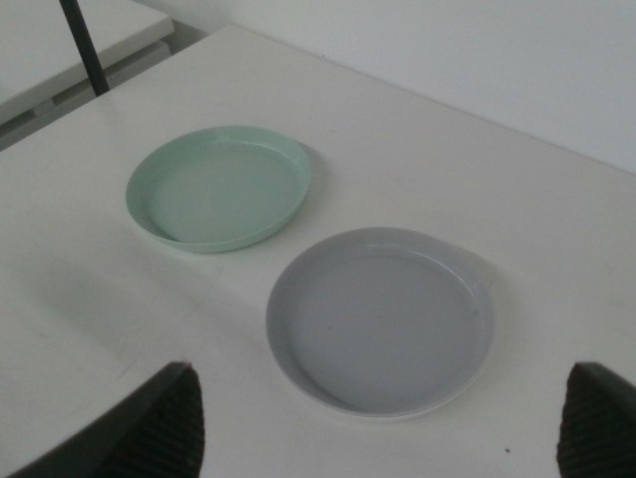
jaw tips to the white bowl at (380, 412) forward along the gripper's axis: 29.0 centimetres.
fingers-to-white bowl at (380, 412) vertical offset, tool frame: Down: 21.1 centimetres.
fingertips to the grey bowl at (380, 318): 40.3 centimetres.
